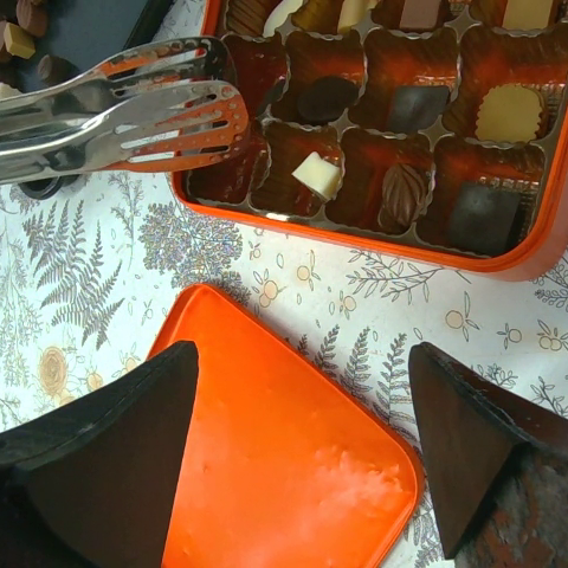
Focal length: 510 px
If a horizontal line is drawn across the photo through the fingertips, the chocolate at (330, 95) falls above it.
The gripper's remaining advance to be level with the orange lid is 0.012 meters.
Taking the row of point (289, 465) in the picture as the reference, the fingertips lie above it.
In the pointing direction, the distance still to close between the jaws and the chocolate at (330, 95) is 0.154 meters.
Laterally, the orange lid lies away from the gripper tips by 0.003 meters to the left.
